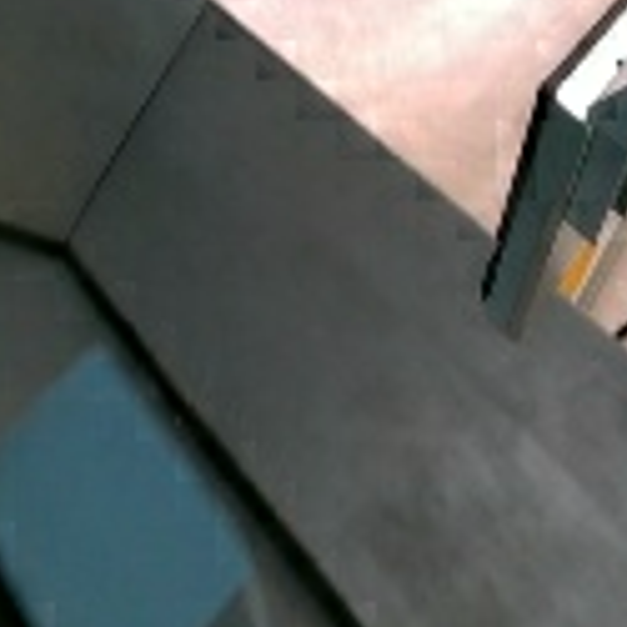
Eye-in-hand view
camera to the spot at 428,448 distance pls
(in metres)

About 0.398 metres from the camera.

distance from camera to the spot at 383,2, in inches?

Maybe 25.8 inches.

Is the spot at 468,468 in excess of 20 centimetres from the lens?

yes

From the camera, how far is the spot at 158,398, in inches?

Somewhere near 16.3 inches.

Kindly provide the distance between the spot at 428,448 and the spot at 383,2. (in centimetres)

My estimate is 35.8 centimetres.

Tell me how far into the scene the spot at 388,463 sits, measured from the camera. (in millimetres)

Its depth is about 392 millimetres.

